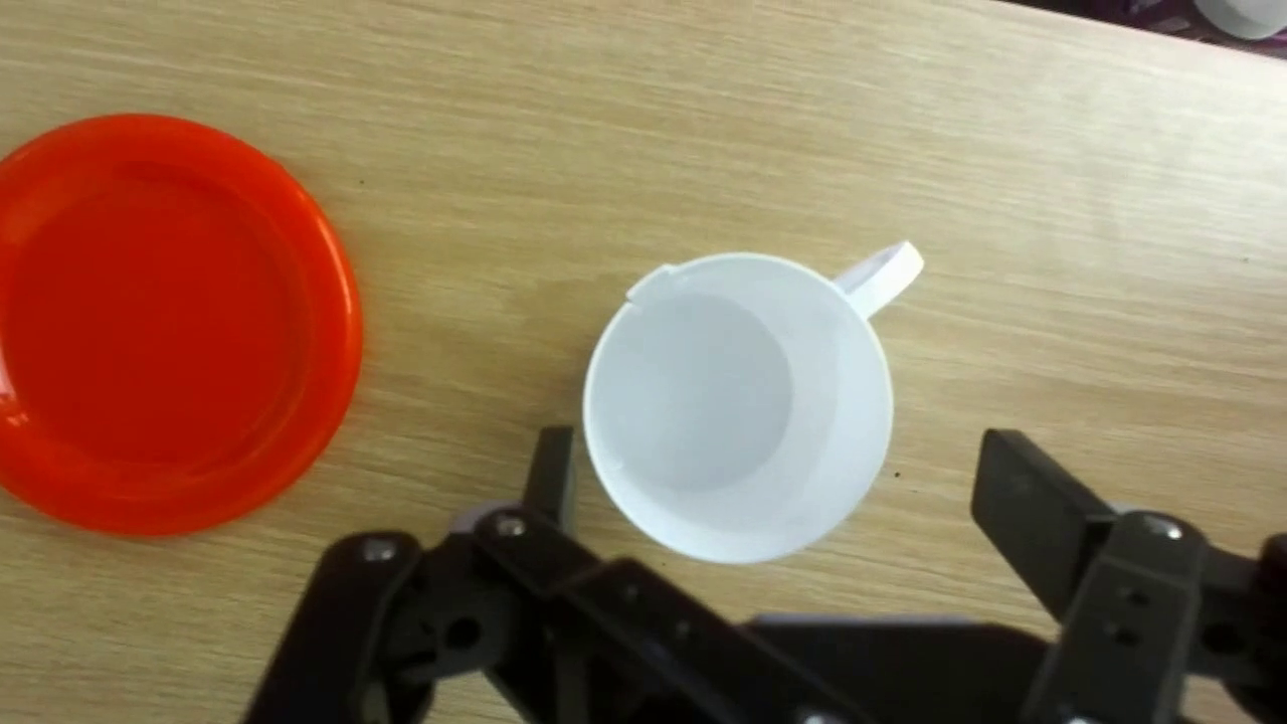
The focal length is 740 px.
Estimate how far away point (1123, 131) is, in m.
0.267
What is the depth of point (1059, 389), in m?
0.270
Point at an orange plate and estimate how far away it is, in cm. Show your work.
Pixel: (181, 318)
Endpoints: (180, 120), (180, 532)
Apparent span = 532 - 120 = 412 px
True span ~ 13.5 cm
Depth = focal length * true span / apparent span = 740 * 13.5 / 412 = 24.2 cm
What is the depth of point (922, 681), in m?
0.085
